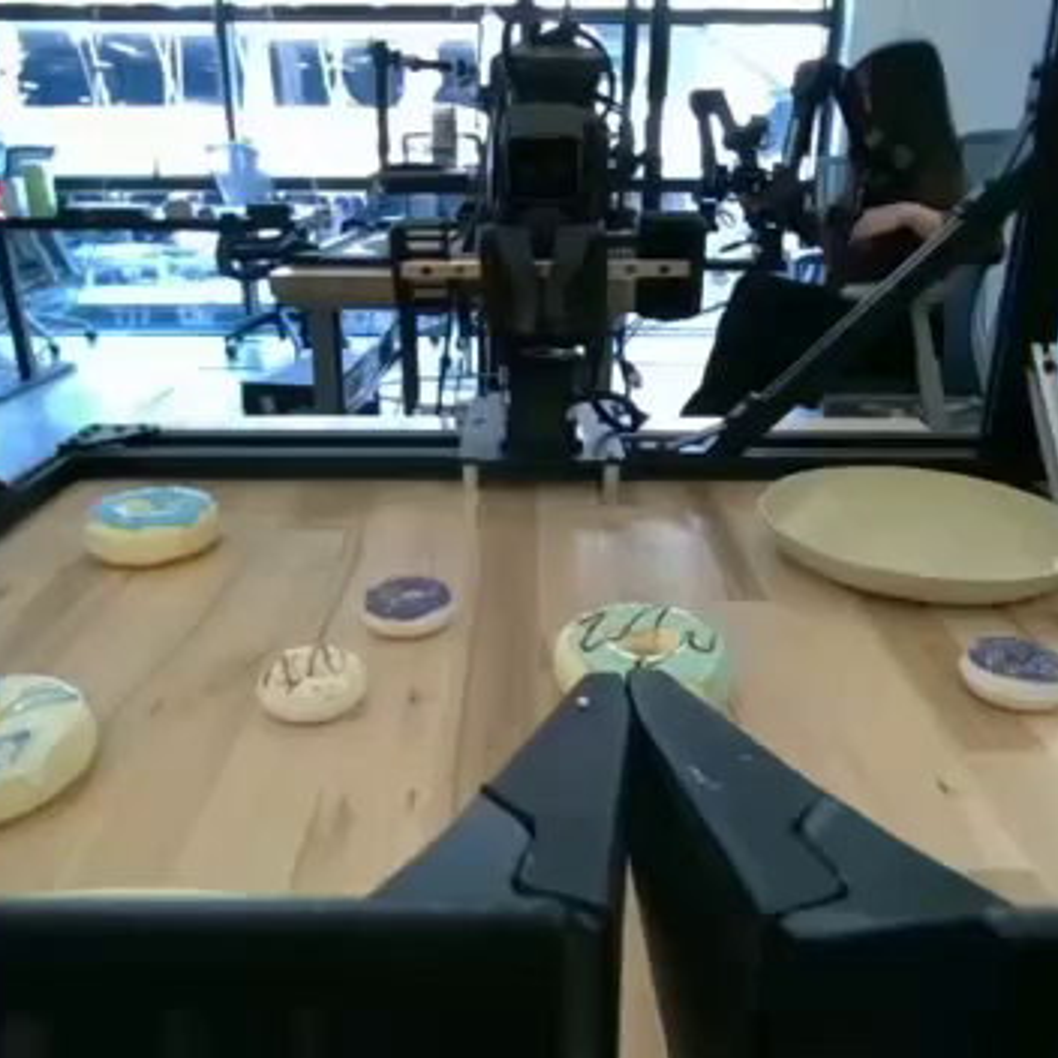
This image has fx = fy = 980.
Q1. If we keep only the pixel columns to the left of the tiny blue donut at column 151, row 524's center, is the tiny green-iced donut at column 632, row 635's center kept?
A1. No

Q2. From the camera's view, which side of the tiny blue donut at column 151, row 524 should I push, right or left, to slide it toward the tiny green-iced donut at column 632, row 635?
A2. Left

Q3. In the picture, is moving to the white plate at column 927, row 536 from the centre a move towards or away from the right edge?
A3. Towards

